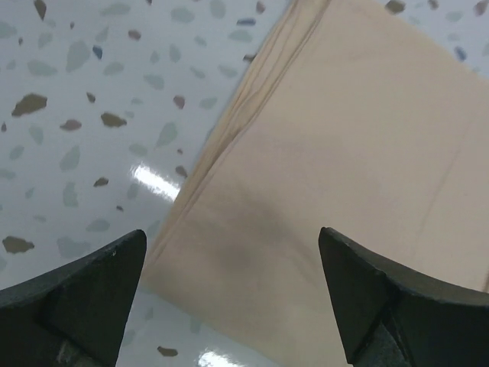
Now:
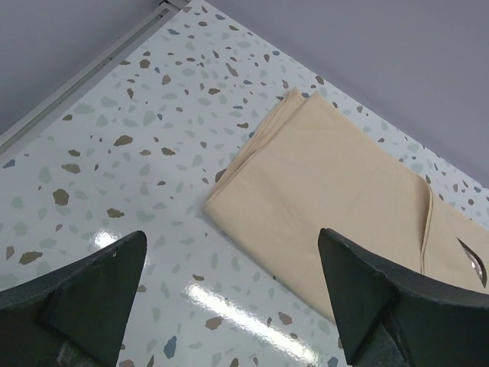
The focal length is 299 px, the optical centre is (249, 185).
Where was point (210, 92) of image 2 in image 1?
out of view
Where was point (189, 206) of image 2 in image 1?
[152, 223]
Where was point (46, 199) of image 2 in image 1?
out of view
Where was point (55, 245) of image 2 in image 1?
out of view
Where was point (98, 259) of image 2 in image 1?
on the gripper
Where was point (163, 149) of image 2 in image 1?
[104, 116]
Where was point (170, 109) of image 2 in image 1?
[116, 36]
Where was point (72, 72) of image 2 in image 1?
out of view
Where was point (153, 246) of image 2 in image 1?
hidden
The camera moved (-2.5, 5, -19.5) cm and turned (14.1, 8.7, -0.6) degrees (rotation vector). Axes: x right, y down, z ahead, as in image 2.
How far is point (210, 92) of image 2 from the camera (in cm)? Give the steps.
Same point in image 1: out of view, so can't triangulate
Depth by eye ≈ 46.8 cm
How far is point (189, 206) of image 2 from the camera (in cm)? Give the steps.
Same point in image 1: (152, 223)
Lens distortion: small
Without the rotation = (152, 223) rotated by (-14.1, -8.7, 0.6) degrees = (89, 306)
Disparity in x = 89 - 189 = -100 px
Pixels from centre = 89 - 249 = -160 px
Depth = (focal length · move right - pixels from centre · move ahead) / disparity = (299 · (-2.5) - (-160) · (-19.5)) / (-100) = (-747.5 - 3120) / (-100) = -3867.5 / (-100) = 38.7 cm
